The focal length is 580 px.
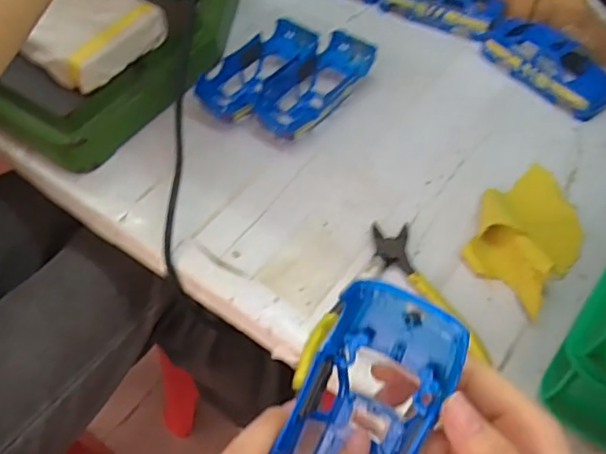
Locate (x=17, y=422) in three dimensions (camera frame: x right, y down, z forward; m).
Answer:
(-0.245, 0.168, 0.501)

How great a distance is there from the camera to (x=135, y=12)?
509 mm

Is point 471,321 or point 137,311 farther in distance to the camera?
point 137,311

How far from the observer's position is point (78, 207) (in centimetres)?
50.6

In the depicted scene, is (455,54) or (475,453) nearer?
(475,453)

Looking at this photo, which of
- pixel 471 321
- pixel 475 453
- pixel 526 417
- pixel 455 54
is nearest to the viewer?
pixel 475 453

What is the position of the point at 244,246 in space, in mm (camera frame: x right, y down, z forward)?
(-47, 15, 465)

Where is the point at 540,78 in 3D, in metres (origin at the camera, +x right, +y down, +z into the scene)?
(0.218, -0.137, 0.536)

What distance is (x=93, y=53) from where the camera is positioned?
48.8 cm

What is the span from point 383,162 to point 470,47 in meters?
0.17

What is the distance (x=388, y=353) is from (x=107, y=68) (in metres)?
0.38

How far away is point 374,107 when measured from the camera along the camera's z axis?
1.799 ft

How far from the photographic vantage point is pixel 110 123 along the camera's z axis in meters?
0.52

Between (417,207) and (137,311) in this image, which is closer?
(417,207)

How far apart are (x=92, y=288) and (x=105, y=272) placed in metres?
0.02

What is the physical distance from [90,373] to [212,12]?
36.8 cm

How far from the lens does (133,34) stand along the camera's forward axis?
0.51 metres

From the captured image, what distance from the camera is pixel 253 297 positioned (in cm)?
44.1

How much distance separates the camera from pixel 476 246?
0.45m

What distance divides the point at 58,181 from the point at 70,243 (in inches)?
4.00

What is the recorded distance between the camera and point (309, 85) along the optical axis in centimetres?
56.1

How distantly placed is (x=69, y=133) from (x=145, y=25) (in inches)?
4.58

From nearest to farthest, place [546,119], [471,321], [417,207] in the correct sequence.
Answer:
[471,321]
[417,207]
[546,119]
